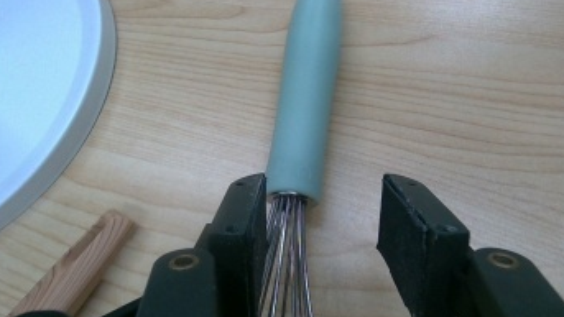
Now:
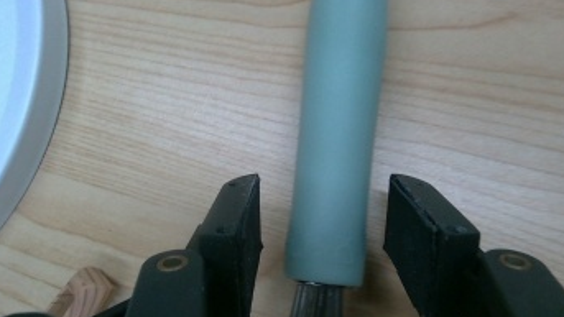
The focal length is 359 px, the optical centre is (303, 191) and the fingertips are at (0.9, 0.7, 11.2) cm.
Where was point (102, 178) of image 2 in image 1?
[131, 149]
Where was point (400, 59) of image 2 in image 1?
[353, 65]
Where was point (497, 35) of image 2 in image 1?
[421, 48]
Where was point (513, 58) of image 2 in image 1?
[433, 63]
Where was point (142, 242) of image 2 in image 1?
[157, 194]
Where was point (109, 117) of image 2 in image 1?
[140, 107]
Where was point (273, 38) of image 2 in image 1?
[264, 53]
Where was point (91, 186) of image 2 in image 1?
[122, 155]
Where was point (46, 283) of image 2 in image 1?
[80, 227]
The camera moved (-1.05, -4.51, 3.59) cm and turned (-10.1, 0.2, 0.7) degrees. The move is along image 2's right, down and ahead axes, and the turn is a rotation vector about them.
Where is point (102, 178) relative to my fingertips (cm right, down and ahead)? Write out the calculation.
Match in image 1: (131, 149)
Lens distortion: small
Without the rotation = (131, 149) rotated by (10.1, -0.2, -0.7) degrees = (122, 85)
Parallax in y = 85 - 178 = -93 px
Pixels from centre = 85 - 191 = -106 px
Depth = (focal length * move down - pixels from centre * move ahead) / parallax = (359 * (-4.51) - (-106) * 3.59) / (-93) = (-1619.09 - (-380.54)) / (-93) = -1238.55 / (-93) = 13.3 cm
Right of the camera = (x - centre x) * depth / focal length = (102 - 303) * 13.3 / 359 = -7.4 cm
Down from the camera = (y - centre y) * depth / focal length = (178 - 191) * 13.3 / 359 = -0.5 cm
From the fingertips = (right, down, depth) - fingertips = (-7.4, -0.5, 13.3) - (0.9, 0.7, 11.2) = (-8.3, -1.2, 2.1) cm
Between the fingers? no
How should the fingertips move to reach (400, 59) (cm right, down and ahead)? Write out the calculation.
Match in image 1: (353, 65)
Lens distortion: small
Without the rotation = (353, 65) rotated by (10.1, -0.2, -0.7) degrees = (354, -12)
Parallax in y = -12 - 59 = -71 px
Pixels from centre = -12 - 191 = -203 px
Depth = (focal length * move down - pixels from centre * move ahead) / parallax = (359 * (-4.51) - (-203) * 3.59) / (-71) = (-1619.09 - (-728.77)) / (-71) = -890.32 / (-71) = 12.5 cm
Right of the camera = (x - centre x) * depth / focal length = (400 - 303) * 12.5 / 359 = 3.4 cm
Down from the camera = (y - centre y) * depth / focal length = (59 - 191) * 12.5 / 359 = -4.6 cm
From the fingertips = (right, down, depth) - fingertips = (3.4, -4.6, 12.5) - (0.9, 0.7, 11.2) = (2.5, -5.3, 1.3) cm
Between the fingers? no
